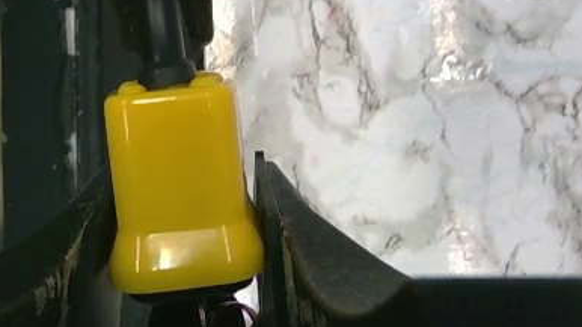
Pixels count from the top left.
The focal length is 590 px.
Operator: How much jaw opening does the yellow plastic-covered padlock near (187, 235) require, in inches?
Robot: 0.9
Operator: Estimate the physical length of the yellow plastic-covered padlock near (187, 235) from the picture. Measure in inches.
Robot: 1.3
